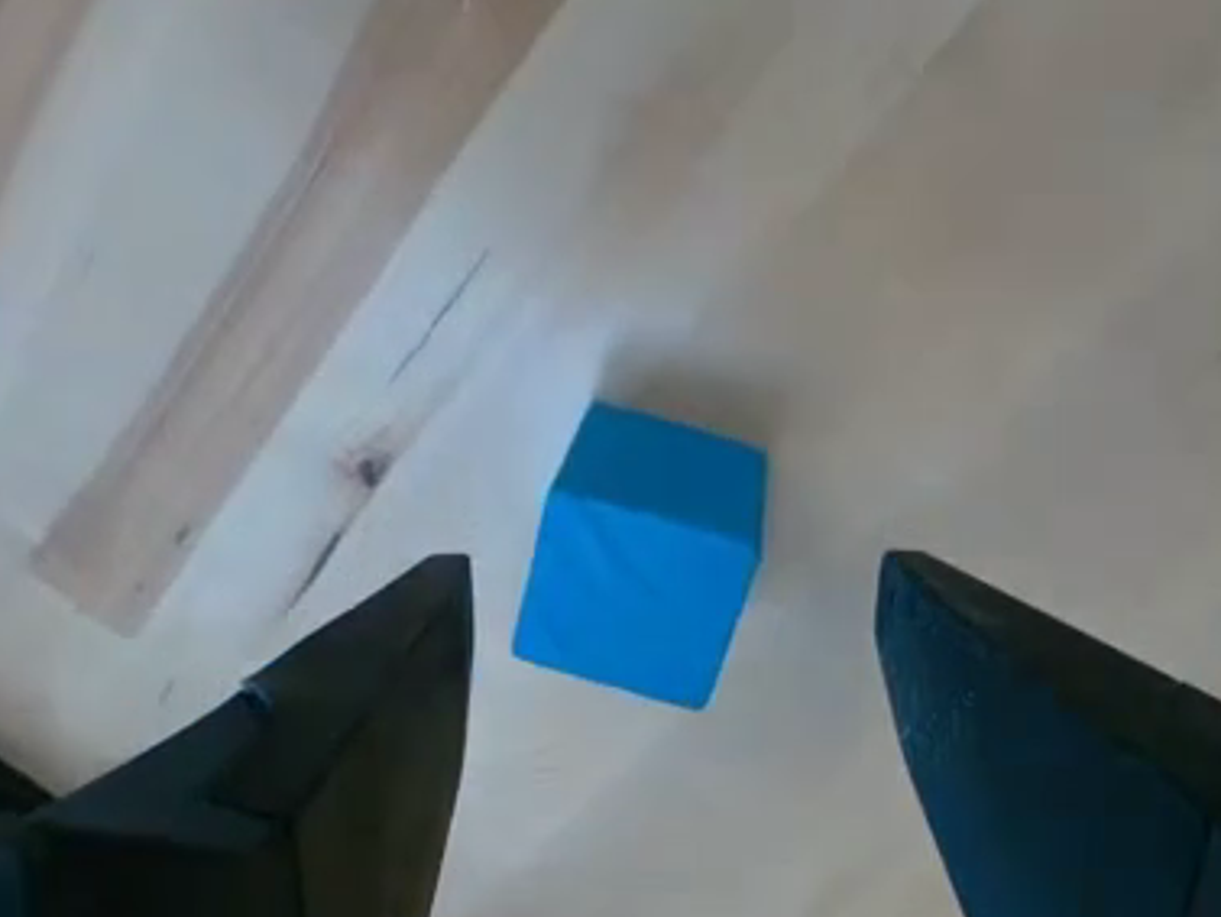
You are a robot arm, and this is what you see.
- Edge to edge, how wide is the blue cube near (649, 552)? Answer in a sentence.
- From the image, the width of the blue cube near (649, 552) is estimated at 0.029 m.
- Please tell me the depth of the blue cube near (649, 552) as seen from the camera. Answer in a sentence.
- The blue cube near (649, 552) appears at a camera distance of 0.141 m.
